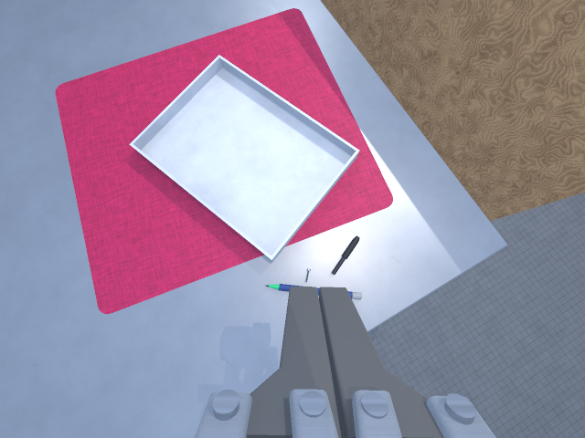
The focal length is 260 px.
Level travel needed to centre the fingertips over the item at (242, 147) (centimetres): 23.7
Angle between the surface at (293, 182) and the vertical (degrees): 90
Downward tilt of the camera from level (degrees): 77
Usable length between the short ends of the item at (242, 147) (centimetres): 29.0
